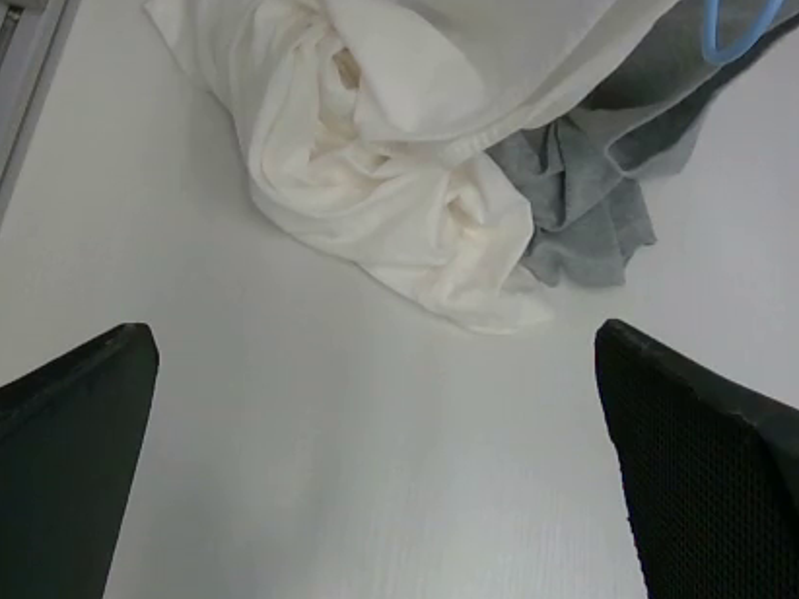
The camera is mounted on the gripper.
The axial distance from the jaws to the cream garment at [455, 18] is 251 mm.
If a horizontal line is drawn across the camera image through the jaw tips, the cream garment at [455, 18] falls above it.
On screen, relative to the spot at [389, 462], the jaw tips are higher.
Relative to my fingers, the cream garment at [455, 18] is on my right.
